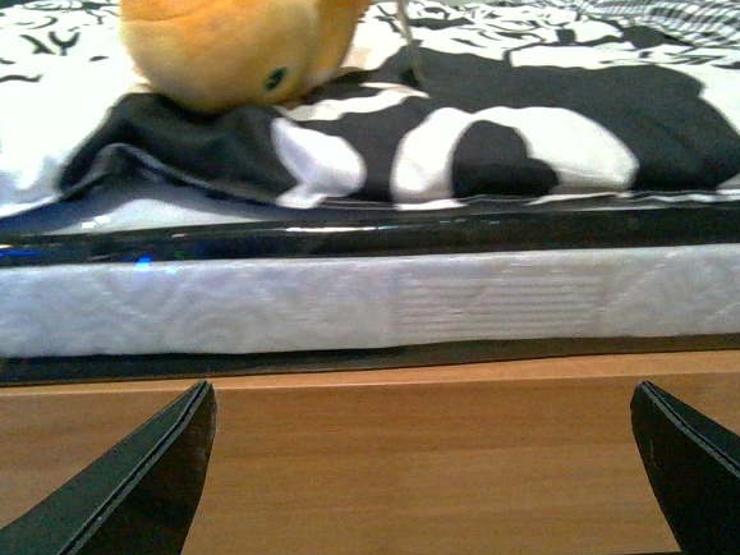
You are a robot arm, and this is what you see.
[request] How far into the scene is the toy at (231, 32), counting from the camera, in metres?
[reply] Roughly 0.261 metres from the viewpoint.
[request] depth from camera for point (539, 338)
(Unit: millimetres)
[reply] 277 millimetres from the camera.
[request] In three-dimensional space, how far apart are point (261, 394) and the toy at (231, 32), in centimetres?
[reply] Close to 18.8 centimetres.
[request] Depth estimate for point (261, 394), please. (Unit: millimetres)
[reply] It's 270 millimetres away.
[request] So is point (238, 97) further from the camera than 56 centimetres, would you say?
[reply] No
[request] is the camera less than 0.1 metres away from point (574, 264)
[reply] No
